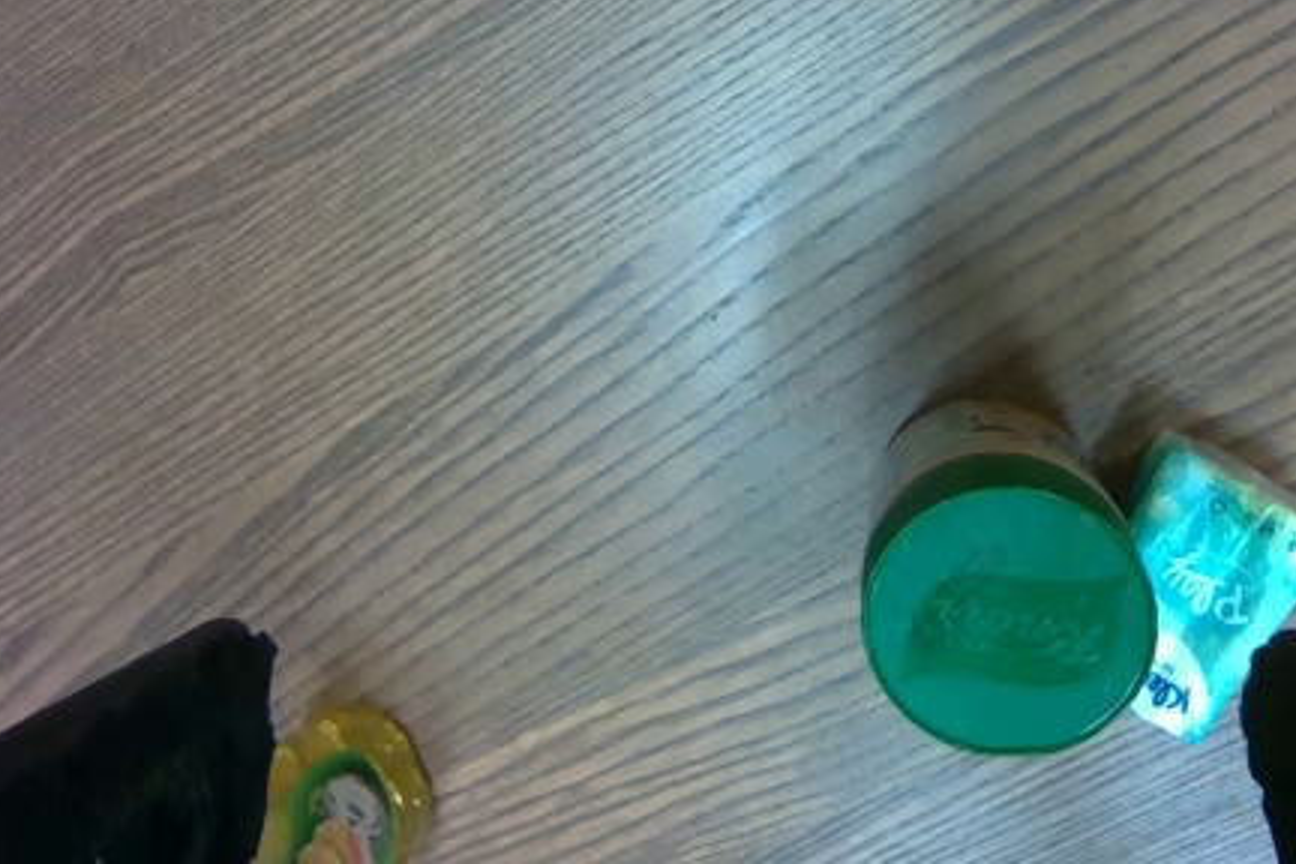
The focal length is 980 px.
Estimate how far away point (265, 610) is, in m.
0.335
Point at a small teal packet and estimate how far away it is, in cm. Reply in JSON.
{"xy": [1234, 547], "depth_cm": 26.4}
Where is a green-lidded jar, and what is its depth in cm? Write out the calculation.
Position in the image: (1009, 589)
Endpoints: (865, 579), (1144, 579)
Size in pixels = 1144 - 865 = 279 px
Actual size ≈ 6.0 cm
Distance = focal length · actual size / size in pixels = 980 · 6.0 / 279 = 21.1 cm
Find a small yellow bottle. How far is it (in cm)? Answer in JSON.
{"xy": [349, 808], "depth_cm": 30.9}
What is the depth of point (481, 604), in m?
0.324
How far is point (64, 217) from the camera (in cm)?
32.0
